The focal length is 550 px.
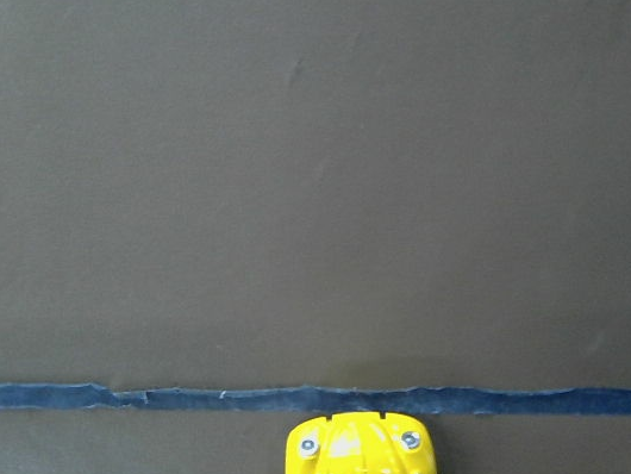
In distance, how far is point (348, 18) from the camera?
0.557 feet

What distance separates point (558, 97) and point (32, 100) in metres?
0.165

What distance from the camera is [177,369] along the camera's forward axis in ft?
0.610

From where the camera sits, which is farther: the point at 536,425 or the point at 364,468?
the point at 536,425

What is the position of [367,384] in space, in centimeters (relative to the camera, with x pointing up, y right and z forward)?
(-4.9, 1.7, 18.7)

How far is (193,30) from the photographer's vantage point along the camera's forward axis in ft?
0.557

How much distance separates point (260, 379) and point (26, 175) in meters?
0.101

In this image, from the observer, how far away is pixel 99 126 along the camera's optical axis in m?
0.174

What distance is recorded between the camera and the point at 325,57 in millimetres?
171

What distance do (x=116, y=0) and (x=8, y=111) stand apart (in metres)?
0.049

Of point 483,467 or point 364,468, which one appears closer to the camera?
point 364,468

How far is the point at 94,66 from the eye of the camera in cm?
17.1

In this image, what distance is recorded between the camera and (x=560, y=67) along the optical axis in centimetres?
17.2

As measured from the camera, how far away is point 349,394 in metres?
0.187

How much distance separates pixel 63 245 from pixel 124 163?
34mm

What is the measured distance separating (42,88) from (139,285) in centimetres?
6.9

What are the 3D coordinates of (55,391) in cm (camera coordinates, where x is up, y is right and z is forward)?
(-5.3, -8.9, 18.7)

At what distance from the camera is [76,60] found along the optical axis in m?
0.171

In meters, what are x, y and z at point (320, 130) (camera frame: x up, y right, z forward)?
(0.034, 0.002, 0.175)

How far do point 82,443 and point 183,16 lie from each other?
0.146 metres

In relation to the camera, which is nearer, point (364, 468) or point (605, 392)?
point (364, 468)
